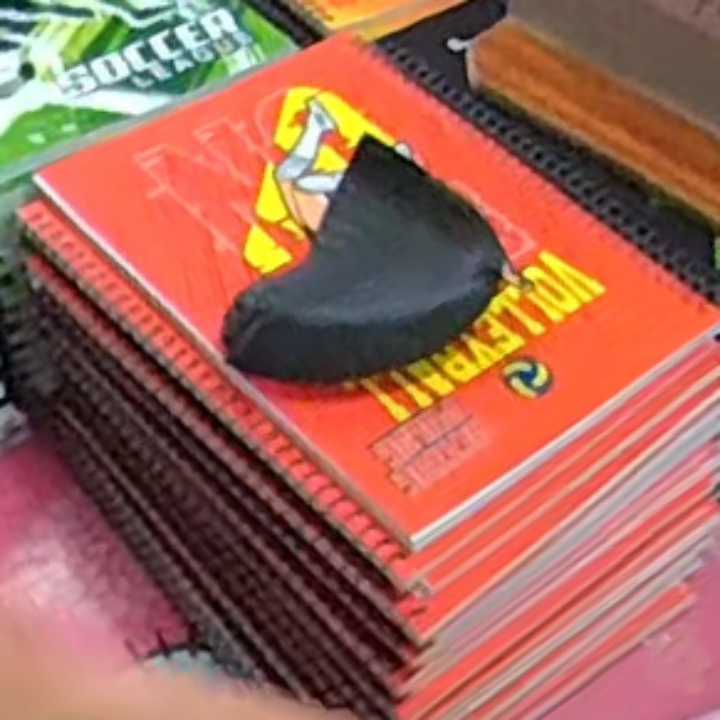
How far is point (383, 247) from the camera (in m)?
0.434
